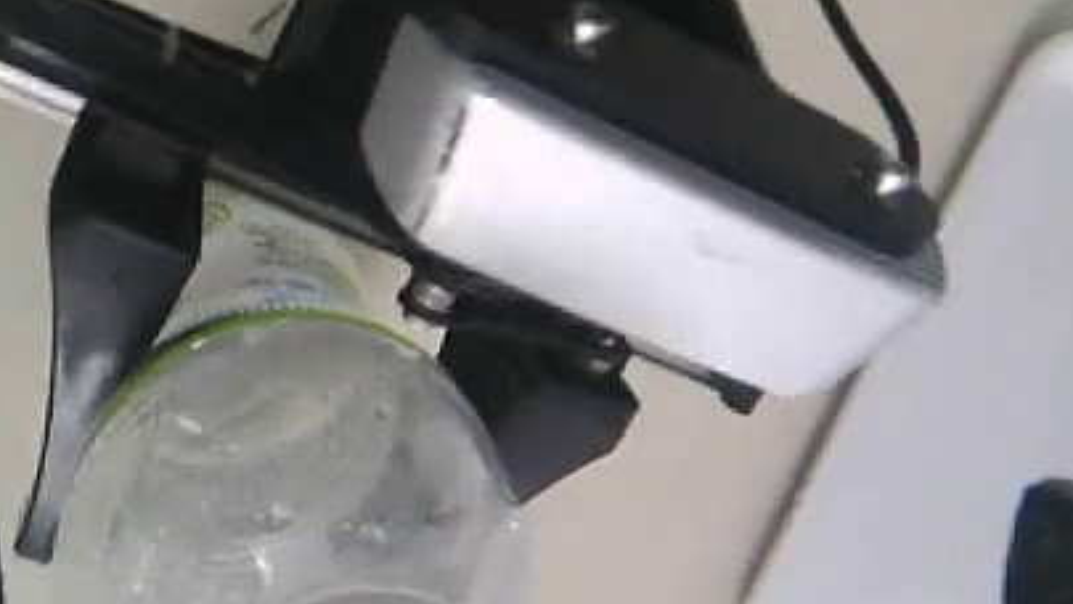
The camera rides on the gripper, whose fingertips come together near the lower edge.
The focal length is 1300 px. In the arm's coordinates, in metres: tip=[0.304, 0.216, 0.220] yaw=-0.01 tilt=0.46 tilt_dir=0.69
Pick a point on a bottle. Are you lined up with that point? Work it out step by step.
Bottle: at (290, 570)
Spot straight below the gripper: (346, 444)
Offset right in the picture ≈ -0.010 m
Offset up in the picture ≈ -0.012 m
Picture right, in the arm's axes = (cos(yaw), sin(yaw)) = (cos(-0.01), sin(-0.01)) = (1.000, -0.010)
Picture up, in the arm's axes = (-sin(yaw), cos(yaw)) = (0.010, 1.000)
Move = offset right · picture right + offset up · picture up = -0.010 · (1.000, -0.010) + (-0.012) · (0.010, 1.000) = (-0.010, -0.012) m
Goal = tip + move = (0.304, 0.216) + (-0.010, -0.012) = (0.294, 0.204) m
Distance to move = √((-0.010)² + (-0.012)²) = 0.016 m
Lined up (within 0.02 m)? 0.016 < 0.02, so yes
